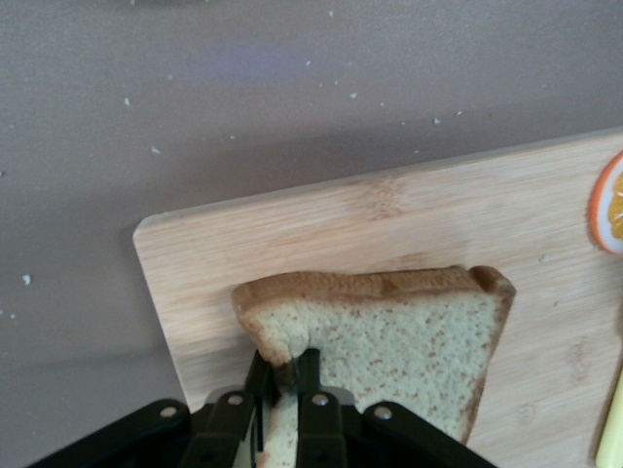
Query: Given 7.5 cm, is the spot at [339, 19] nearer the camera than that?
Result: No.
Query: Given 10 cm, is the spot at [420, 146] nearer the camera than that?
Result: No.
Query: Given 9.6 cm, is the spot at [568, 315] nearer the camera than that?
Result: No.
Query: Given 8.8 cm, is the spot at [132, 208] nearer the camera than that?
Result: No.
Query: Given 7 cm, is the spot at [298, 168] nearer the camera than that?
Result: No.
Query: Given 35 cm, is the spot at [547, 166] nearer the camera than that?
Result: Yes.
